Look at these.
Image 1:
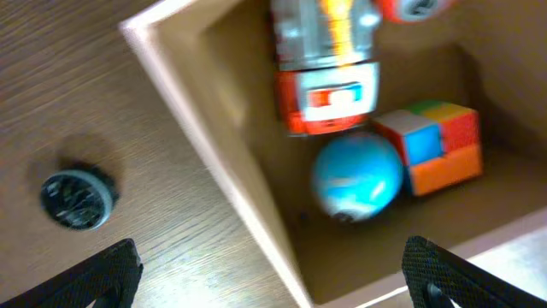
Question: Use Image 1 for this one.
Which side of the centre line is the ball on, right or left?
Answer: right

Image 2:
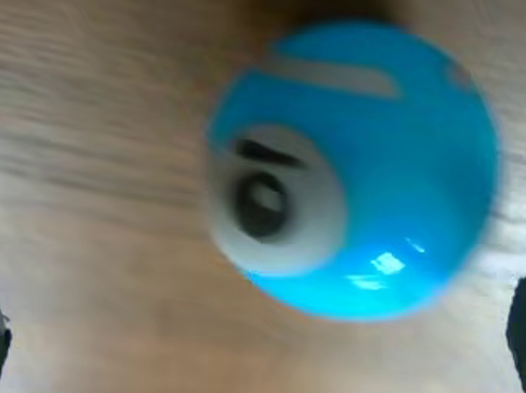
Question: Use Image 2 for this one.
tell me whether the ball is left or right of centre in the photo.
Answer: right

